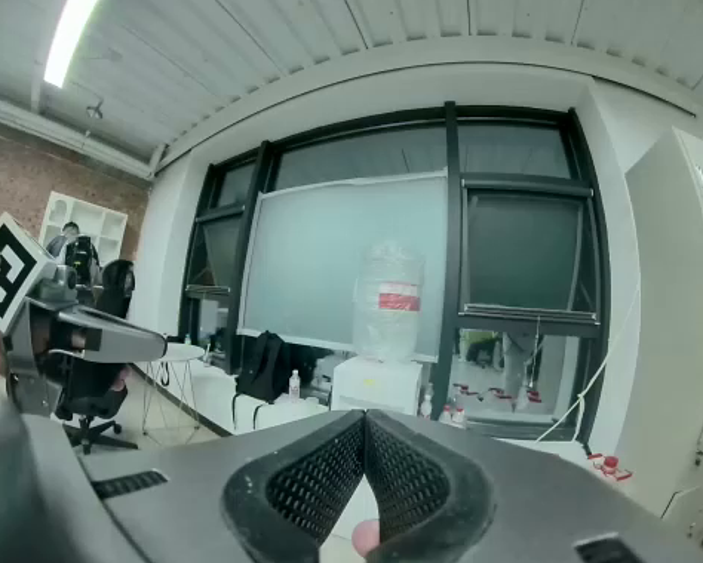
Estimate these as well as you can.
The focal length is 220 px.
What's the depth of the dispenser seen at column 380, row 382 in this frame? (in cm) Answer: ~70.9 cm
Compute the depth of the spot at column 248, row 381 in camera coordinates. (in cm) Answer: ~144.3 cm
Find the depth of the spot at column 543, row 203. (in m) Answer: ~1.109 m
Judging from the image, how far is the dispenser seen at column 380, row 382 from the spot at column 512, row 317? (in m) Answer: ~0.855 m
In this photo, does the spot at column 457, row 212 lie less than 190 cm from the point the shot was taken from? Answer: Yep
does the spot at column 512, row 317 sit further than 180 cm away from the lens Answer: Nope
